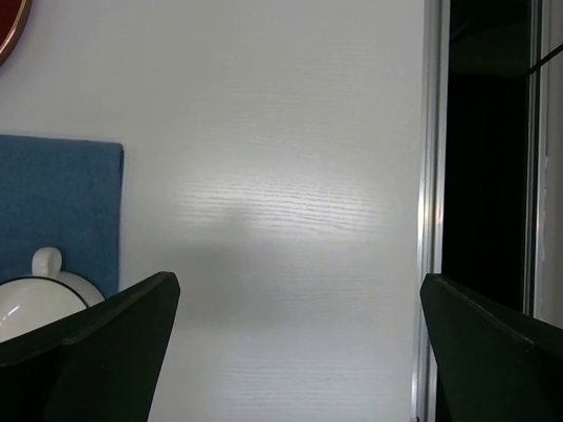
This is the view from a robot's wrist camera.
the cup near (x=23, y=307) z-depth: 362 mm
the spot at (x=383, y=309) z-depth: 430 mm
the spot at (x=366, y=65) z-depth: 432 mm
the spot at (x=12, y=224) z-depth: 392 mm
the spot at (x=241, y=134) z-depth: 417 mm
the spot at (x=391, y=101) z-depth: 434 mm
